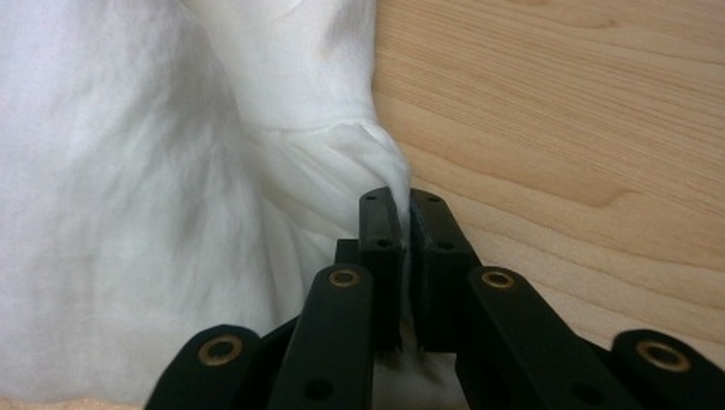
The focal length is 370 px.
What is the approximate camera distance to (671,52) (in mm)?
168

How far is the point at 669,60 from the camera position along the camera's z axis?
0.165 metres

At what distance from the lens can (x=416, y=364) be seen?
8.5 cm

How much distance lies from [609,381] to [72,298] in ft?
0.359

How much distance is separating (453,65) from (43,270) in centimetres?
15.7

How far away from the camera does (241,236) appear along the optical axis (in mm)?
96

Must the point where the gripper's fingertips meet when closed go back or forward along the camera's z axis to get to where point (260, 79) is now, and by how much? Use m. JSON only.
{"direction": "forward", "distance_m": 0.030}

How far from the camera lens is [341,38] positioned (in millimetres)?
150

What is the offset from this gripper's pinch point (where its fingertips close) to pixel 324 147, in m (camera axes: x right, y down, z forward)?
(-0.021, -0.025, 0.010)

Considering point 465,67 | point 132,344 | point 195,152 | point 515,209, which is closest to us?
point 132,344

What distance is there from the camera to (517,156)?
0.139 meters

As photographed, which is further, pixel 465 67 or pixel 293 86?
pixel 465 67

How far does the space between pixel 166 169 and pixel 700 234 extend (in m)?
0.169

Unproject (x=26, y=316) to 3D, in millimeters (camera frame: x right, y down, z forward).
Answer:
(-79, 26, 87)

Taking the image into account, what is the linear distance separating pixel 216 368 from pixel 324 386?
0.016 m

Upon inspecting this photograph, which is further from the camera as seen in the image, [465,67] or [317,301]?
[465,67]

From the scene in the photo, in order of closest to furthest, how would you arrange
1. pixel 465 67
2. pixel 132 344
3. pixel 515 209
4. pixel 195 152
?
1. pixel 132 344
2. pixel 195 152
3. pixel 515 209
4. pixel 465 67

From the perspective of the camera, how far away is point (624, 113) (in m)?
0.149

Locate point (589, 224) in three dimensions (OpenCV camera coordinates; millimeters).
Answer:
(77, 7, 125)

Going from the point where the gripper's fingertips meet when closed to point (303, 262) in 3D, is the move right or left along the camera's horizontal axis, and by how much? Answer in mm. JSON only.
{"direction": "left", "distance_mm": 24}

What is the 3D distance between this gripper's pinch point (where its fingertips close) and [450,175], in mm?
36

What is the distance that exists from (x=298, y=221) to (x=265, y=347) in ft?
0.163

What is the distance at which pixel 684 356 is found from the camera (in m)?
0.055

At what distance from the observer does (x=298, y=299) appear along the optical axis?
0.304 feet

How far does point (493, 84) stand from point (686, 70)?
0.288 ft

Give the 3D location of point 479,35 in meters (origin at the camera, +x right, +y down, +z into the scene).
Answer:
(0.054, -0.078, 0.170)
